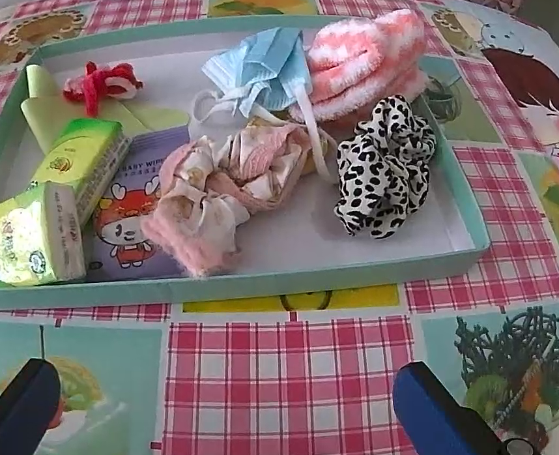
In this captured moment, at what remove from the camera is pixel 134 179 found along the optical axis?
0.698ft

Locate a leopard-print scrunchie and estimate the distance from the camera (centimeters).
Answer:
(386, 171), 19.1 centimeters

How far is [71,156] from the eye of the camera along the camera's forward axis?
0.198 m

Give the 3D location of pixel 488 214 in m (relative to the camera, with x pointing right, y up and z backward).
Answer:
(0.138, 0.009, -0.238)

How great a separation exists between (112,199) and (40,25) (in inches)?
12.34

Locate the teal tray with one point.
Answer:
[216, 291]

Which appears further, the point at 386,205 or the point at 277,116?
the point at 277,116

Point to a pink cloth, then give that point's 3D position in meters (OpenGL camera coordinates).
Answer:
[216, 184], at (-0.031, 0.022, -0.198)

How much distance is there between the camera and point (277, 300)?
19.9 centimetres

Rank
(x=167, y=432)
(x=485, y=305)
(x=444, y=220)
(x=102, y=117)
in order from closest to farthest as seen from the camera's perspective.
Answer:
(x=167, y=432)
(x=485, y=305)
(x=444, y=220)
(x=102, y=117)

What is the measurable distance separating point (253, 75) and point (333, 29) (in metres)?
0.057

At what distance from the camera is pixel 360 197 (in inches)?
7.32

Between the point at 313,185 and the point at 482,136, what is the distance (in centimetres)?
15.5

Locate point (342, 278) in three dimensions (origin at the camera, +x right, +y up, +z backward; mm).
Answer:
(30, -24, -189)

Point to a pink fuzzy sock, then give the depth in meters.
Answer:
[366,60], 0.203 meters

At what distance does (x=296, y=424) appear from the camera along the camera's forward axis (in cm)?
16.4

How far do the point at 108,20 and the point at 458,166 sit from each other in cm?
35.9

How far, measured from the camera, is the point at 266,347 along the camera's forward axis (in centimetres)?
18.5

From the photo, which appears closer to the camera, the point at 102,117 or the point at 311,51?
the point at 311,51

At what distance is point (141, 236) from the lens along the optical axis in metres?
0.191

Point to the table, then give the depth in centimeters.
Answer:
(281,373), 17.8 centimeters

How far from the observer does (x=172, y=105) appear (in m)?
0.270
